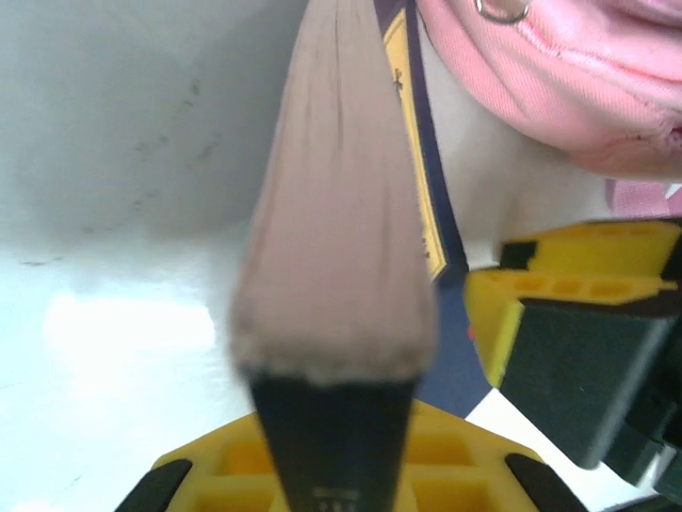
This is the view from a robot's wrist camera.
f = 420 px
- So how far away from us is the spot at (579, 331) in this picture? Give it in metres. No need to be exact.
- 0.11 metres
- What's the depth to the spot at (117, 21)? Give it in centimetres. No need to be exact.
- 10 centimetres
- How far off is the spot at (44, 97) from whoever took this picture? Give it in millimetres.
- 98 millimetres
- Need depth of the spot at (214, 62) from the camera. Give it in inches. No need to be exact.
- 4 inches
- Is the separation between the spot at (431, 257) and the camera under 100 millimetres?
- no
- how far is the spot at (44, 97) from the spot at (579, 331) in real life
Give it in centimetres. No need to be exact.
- 15 centimetres
